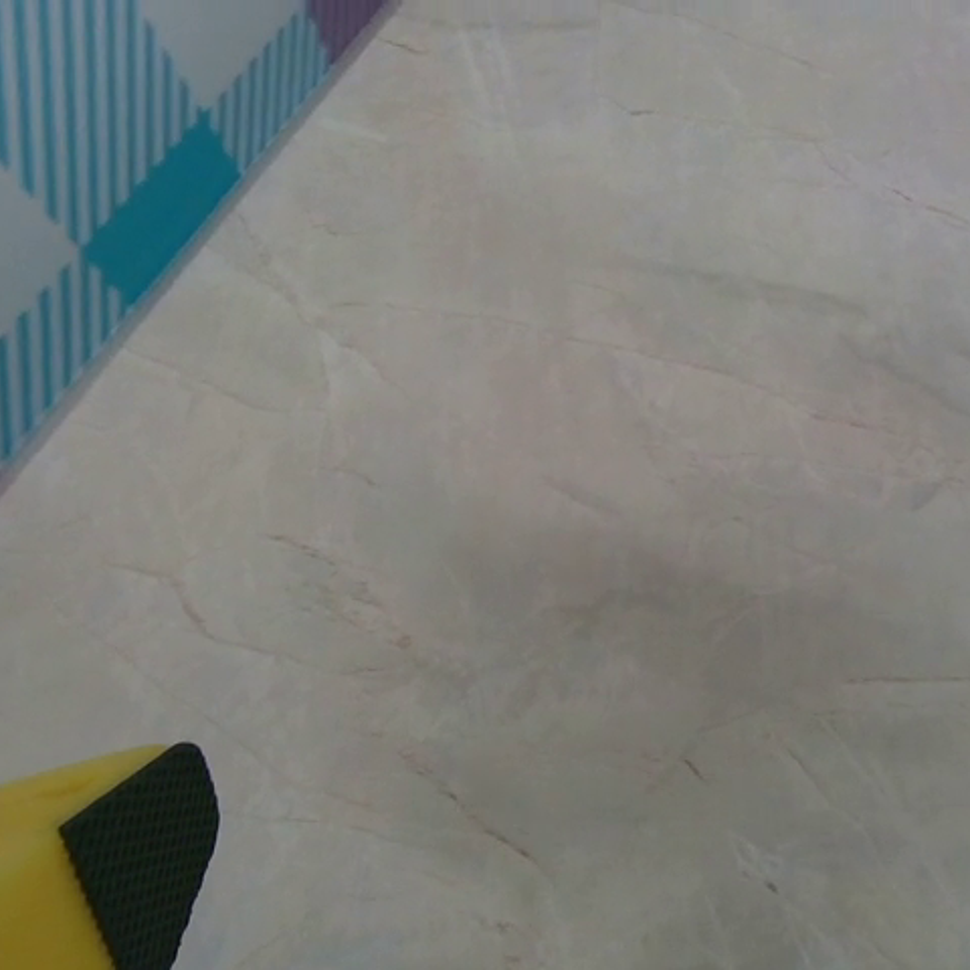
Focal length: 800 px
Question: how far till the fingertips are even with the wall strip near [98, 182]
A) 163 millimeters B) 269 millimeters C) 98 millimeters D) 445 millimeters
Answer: B)

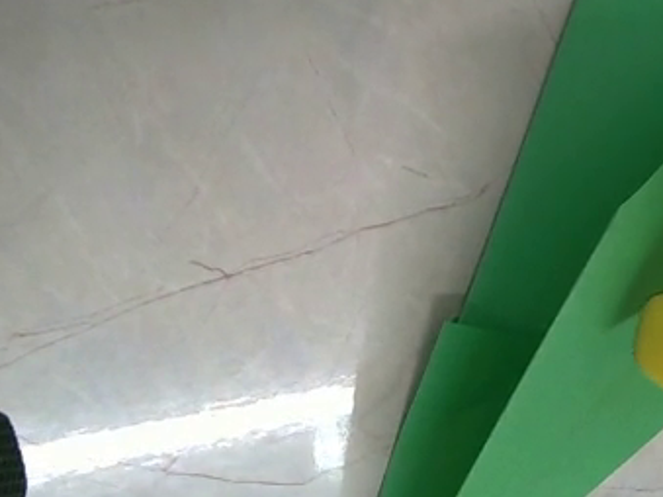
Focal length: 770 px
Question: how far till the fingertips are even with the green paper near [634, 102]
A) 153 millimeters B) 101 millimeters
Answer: B)

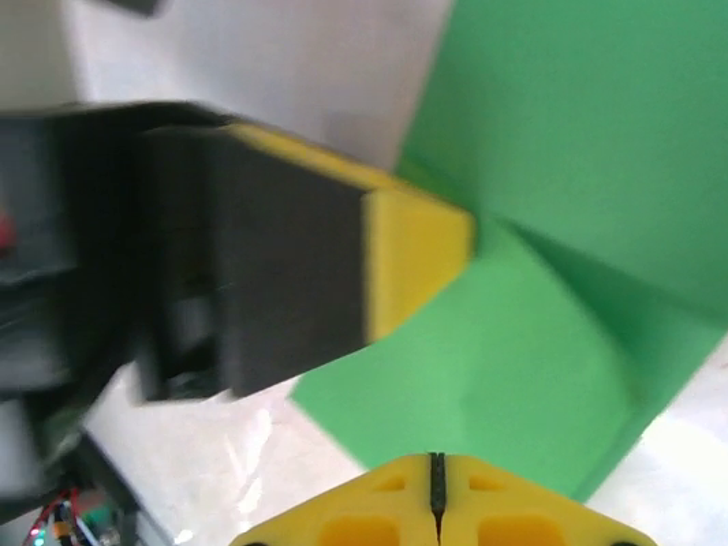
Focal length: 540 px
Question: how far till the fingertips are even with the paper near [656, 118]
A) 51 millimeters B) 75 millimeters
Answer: A)

